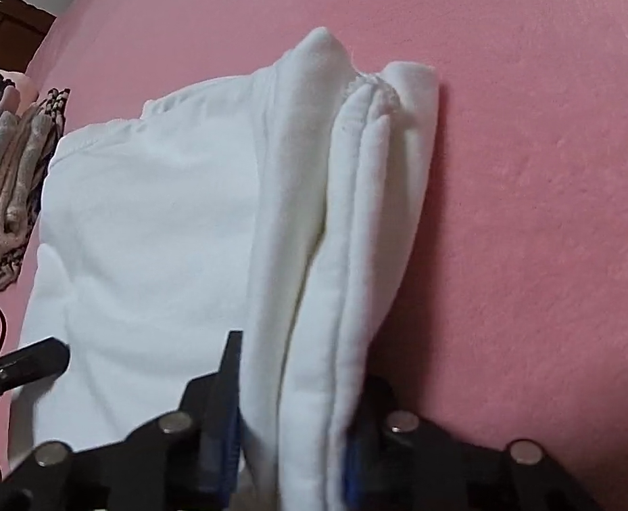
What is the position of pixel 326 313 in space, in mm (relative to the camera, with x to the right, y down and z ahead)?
(3, 12, 89)

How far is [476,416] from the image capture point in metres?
0.083

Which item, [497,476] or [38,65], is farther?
[38,65]

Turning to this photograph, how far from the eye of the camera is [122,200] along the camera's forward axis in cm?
19.4

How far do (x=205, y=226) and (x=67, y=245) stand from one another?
0.126 m

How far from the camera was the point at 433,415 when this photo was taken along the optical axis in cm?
9.0

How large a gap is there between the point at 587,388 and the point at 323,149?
0.081 m

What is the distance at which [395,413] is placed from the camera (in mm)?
85

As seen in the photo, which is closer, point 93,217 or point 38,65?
point 93,217

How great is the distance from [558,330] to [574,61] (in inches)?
2.59

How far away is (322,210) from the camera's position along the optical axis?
0.314 feet

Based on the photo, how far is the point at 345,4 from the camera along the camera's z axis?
143mm

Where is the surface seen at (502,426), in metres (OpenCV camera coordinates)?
(0.042, 0.038, 0.078)

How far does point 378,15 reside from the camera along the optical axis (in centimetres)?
13.0

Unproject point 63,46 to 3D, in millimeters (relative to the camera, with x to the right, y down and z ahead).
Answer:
(-823, -687, 1055)

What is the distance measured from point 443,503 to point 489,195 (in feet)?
0.224

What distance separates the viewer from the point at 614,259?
7.0 cm

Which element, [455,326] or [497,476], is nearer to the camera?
[497,476]

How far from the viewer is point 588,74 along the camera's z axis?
7.8 centimetres

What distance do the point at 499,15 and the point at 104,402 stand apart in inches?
8.34

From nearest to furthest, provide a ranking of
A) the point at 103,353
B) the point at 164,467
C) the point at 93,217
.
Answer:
the point at 164,467 < the point at 103,353 < the point at 93,217

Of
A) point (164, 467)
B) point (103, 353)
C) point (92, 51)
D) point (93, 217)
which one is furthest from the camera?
point (92, 51)

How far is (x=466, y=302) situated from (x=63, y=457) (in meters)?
0.092
